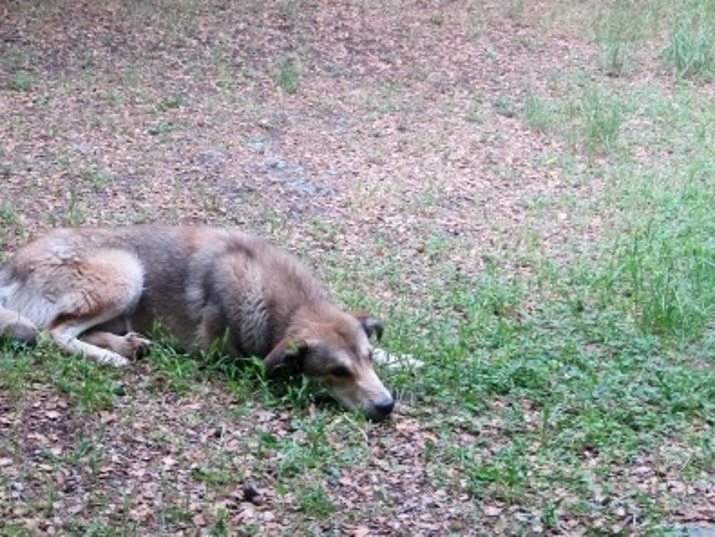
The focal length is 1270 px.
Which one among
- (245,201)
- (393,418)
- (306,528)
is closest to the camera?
(306,528)

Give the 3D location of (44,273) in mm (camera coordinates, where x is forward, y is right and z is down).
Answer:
(7269, -1816, 32)

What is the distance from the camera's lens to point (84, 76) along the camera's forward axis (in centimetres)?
1262

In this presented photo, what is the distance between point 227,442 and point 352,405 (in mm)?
742

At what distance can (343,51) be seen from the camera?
1374 centimetres

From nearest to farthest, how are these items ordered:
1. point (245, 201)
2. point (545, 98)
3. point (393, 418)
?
1. point (393, 418)
2. point (245, 201)
3. point (545, 98)

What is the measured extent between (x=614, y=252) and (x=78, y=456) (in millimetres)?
4375

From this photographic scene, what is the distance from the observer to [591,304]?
26.2ft

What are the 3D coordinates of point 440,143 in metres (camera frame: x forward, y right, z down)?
(11.37, 0.74, -1.11)

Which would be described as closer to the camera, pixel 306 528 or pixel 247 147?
pixel 306 528

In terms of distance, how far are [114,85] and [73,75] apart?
0.53m

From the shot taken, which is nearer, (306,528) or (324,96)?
(306,528)

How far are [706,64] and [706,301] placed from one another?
587 centimetres

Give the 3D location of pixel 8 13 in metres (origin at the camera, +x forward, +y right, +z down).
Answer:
(14.25, -3.98, -2.91)

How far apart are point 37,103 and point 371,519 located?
7.49 meters

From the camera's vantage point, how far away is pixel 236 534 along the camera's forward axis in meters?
5.36

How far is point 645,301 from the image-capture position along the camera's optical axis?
777 cm

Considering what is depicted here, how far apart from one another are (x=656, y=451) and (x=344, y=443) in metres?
1.49

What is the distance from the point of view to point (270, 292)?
727cm

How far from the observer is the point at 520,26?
572 inches

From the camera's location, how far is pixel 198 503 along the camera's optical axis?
559cm

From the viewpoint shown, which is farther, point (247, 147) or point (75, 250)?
point (247, 147)

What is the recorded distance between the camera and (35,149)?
10706mm
